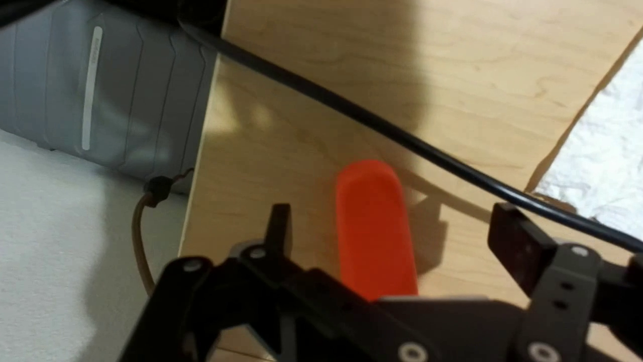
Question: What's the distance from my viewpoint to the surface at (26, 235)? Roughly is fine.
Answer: Roughly 69 centimeters from the viewpoint.

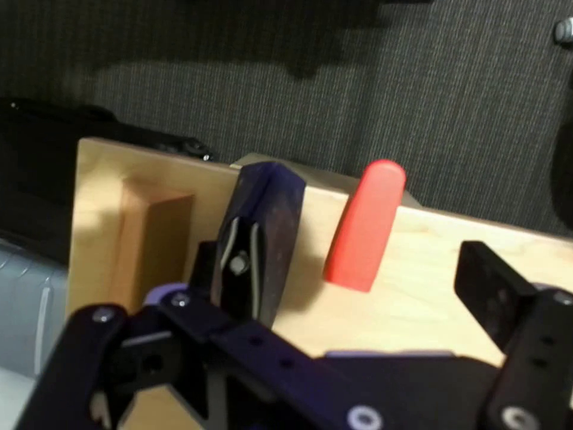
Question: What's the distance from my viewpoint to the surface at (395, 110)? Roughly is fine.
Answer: Roughly 110 centimeters from the viewpoint.

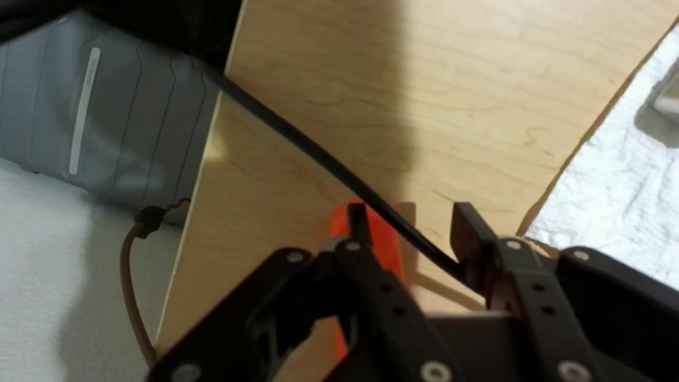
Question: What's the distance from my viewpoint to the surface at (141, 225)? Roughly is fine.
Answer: Roughly 36 centimeters from the viewpoint.

